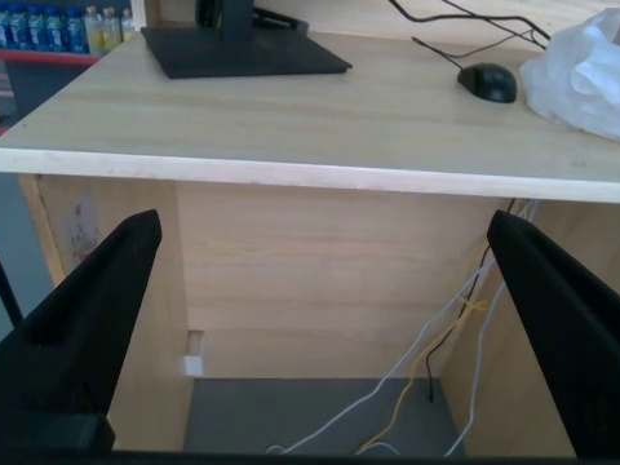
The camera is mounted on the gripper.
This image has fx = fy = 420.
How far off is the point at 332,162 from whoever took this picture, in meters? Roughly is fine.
0.31 meters.
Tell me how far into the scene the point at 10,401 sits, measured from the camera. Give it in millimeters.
65 millimeters.
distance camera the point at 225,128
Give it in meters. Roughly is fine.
0.34 meters.
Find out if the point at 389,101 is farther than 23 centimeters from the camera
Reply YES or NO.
YES.
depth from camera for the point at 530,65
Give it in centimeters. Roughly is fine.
49 centimeters.
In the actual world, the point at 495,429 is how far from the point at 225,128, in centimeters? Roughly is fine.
100 centimeters.
